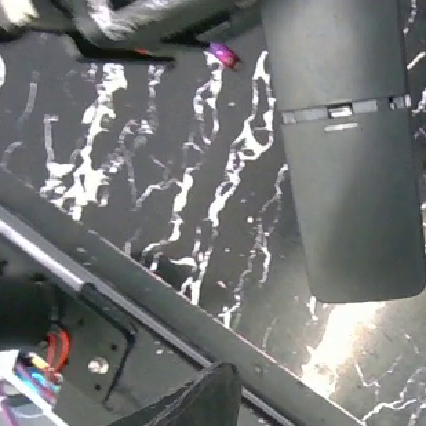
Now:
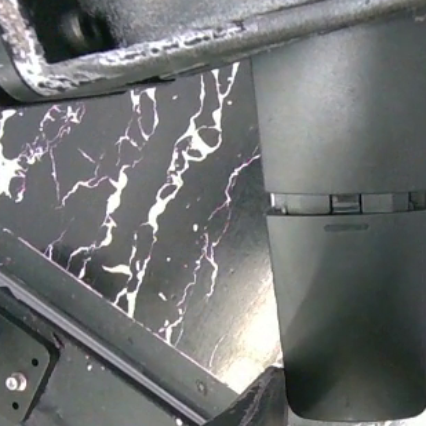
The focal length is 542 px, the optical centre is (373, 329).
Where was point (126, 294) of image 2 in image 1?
[190, 283]
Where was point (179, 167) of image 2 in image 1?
[236, 166]
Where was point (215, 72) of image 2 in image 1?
[266, 78]
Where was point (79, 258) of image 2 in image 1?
[151, 253]
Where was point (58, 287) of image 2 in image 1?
[134, 281]
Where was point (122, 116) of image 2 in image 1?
[187, 124]
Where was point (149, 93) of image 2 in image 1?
[210, 102]
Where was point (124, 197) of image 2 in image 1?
[190, 197]
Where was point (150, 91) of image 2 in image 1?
[212, 100]
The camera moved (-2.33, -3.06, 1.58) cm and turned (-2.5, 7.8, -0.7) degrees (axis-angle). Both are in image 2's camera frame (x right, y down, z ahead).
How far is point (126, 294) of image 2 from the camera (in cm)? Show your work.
Same point in image 1: (190, 283)
Lens distortion: small
Corrected for the turn = (190, 283) rotated by (2.5, -7.8, 0.7) degrees = (103, 253)
Parallax in y = 253 - 294 = -41 px
Pixels from centre = 253 - 329 = -76 px
Depth = (focal length × move down - pixels from centre × move ahead) / parallax = (542 × (-3.06) - (-76) × 1.58) / (-41) = (-1658.52 - (-120.08)) / (-41) = -1538.44 / (-41) = 37.5 cm
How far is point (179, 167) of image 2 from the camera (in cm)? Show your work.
Same point in image 1: (236, 166)
Lens distortion: small
Corrected for the turn = (236, 166) rotated by (2.5, -7.8, 0.7) degrees = (154, 129)
Parallax in y = 129 - 167 = -38 px
Pixels from centre = 129 - 329 = -200 px
Depth = (focal length × move down - pixels from centre × move ahead) / parallax = (542 × (-3.06) - (-200) × 1.58) / (-38) = (-1658.52 - (-316)) / (-38) = -1342.52 / (-38) = 35.3 cm
